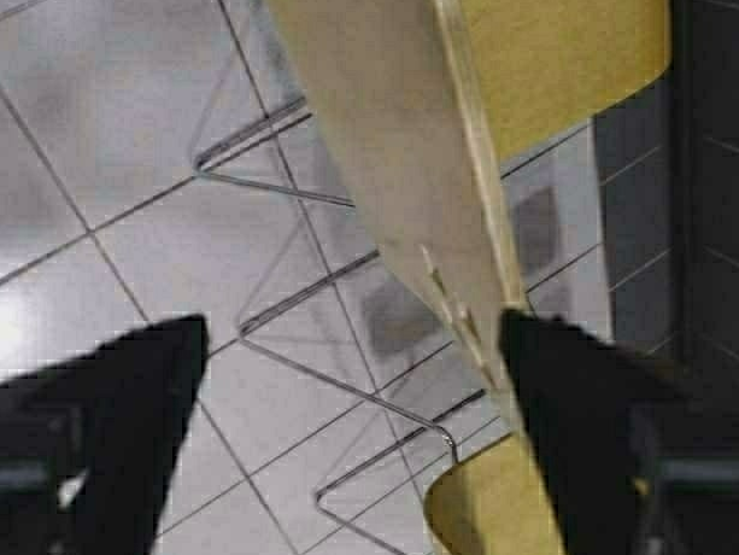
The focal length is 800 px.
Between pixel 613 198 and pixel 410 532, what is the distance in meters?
0.778

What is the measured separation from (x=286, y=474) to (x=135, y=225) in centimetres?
55.0

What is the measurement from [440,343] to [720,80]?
63.4cm

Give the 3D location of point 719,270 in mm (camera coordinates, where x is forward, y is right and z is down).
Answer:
(1590, 692, -13)

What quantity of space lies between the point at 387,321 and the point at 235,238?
0.317m

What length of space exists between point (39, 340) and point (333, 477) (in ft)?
1.986

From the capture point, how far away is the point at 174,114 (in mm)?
1023

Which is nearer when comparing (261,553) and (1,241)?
(1,241)

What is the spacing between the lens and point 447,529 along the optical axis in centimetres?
97.1

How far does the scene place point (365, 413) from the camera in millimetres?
1413

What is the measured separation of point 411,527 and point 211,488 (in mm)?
494

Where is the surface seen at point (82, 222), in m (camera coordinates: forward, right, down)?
(1.025, -0.366, -0.070)

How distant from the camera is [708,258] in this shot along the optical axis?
5.236ft

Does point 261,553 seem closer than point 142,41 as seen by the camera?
No

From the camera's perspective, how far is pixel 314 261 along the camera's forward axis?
1.227 meters

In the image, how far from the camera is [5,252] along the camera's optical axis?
99.0cm

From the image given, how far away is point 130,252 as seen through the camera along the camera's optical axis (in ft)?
3.530

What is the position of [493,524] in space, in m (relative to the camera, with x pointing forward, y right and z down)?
(1.002, 0.157, 0.311)

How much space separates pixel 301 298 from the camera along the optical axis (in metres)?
1.248

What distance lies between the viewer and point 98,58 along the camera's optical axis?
948 millimetres

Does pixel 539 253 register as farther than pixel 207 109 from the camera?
Yes
